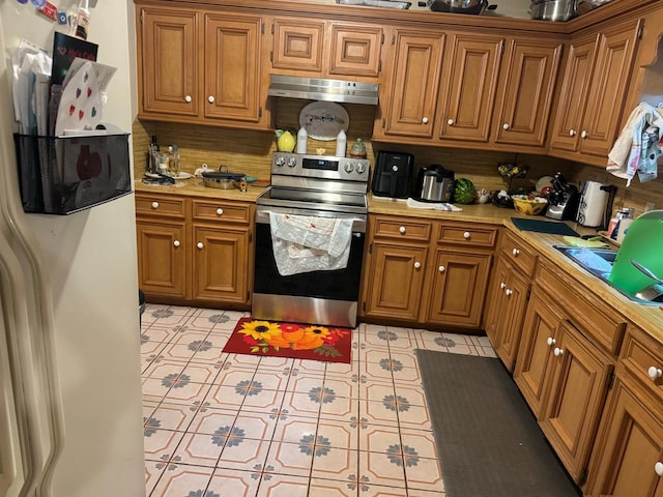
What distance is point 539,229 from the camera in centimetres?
273

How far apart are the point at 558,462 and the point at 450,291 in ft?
4.21

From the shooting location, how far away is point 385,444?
2.16 m

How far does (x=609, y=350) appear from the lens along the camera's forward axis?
1.71 m

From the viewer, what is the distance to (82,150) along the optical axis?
821mm

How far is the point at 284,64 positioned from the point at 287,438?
232cm

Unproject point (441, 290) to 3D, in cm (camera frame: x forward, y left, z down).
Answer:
(319, -75, 29)

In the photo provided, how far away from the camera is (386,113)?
3.20 metres

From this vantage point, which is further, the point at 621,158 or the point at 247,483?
the point at 621,158

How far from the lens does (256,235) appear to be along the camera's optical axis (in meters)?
3.05

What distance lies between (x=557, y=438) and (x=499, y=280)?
3.79 ft

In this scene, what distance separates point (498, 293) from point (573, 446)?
121 cm

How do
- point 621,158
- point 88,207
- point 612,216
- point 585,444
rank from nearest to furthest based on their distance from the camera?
1. point 88,207
2. point 585,444
3. point 621,158
4. point 612,216

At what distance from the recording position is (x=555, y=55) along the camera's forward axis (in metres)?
3.05

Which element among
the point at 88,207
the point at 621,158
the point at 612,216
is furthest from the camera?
the point at 612,216

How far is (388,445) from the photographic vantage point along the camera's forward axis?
7.06 feet

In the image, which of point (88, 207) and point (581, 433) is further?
point (581, 433)

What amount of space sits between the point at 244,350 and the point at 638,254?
210 centimetres

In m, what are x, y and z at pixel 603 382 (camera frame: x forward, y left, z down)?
(1.73, -1.01, 0.50)

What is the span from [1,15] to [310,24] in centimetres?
267

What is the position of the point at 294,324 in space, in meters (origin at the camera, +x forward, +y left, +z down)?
(3.24, 0.26, 0.53)

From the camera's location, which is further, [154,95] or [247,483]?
[154,95]

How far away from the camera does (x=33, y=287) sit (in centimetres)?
73
